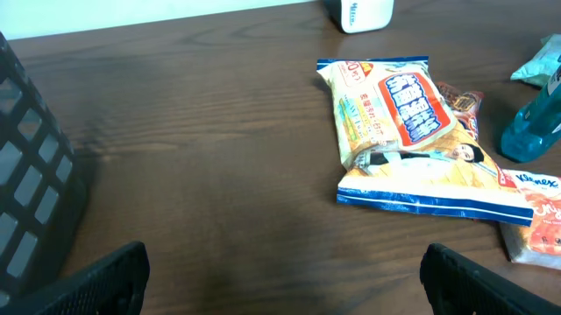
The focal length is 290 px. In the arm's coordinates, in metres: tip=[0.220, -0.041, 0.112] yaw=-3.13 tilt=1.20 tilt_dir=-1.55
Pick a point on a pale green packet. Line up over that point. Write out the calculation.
Pale green packet: pixel (535, 73)
Where the gripper would land: below the image
Error right in the image ≈ 0.301 m
Error up in the image ≈ 0.266 m
Image right, in the arm's axes = (cos(yaw), sin(yaw)) = (cos(-3.13), sin(-3.13)) = (-1.000, -0.012)
Image up, in the arm's axes = (-sin(yaw), cos(yaw)) = (0.012, -1.000)
Move = error right · image right + error up · image up = 0.301 · (-1.000, -0.012) + 0.266 · (0.012, -1.000) = (-0.298, -0.270) m
Goal = tip + move = (0.220, -0.041) + (-0.298, -0.270) = (-0.078, -0.311) m
Distance to move = √((-0.298)² + (-0.270)²) = 0.402 m
Lined up already (within 0.02 m)? 0.402 ≥ 0.02, so no
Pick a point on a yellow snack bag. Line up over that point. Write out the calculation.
Yellow snack bag: pixel (419, 166)
Where the gripper would land: below the image
Error right in the image ≈ 0.099 m
Error up in the image ≈ 0.096 m
Image right, in the arm's axes = (cos(yaw), sin(yaw)) = (cos(-3.13), sin(-3.13)) = (-1.000, -0.012)
Image up, in the arm's axes = (-sin(yaw), cos(yaw)) = (0.012, -1.000)
Move = error right · image right + error up · image up = 0.099 · (-1.000, -0.012) + 0.096 · (0.012, -1.000) = (-0.098, -0.097) m
Goal = tip + move = (0.220, -0.041) + (-0.098, -0.097) = (0.122, -0.138) m
Distance to move = √((-0.098)² + (-0.097)²) = 0.138 m
Lined up already (within 0.02 m)? 0.138 ≥ 0.02, so no
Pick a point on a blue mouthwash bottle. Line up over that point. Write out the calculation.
Blue mouthwash bottle: pixel (532, 132)
Where the gripper would land: below the image
Error right in the image ≈ 0.229 m
Error up in the image ≈ 0.154 m
Image right, in the arm's axes = (cos(yaw), sin(yaw)) = (cos(-3.13), sin(-3.13)) = (-1.000, -0.012)
Image up, in the arm's axes = (-sin(yaw), cos(yaw)) = (0.012, -1.000)
Move = error right · image right + error up · image up = 0.229 · (-1.000, -0.012) + 0.154 · (0.012, -1.000) = (-0.227, -0.157) m
Goal = tip + move = (0.220, -0.041) + (-0.227, -0.157) = (-0.007, -0.198) m
Distance to move = √((-0.227)² + (-0.157)²) = 0.276 m
Lined up already (within 0.02 m)? 0.276 ≥ 0.02, so no
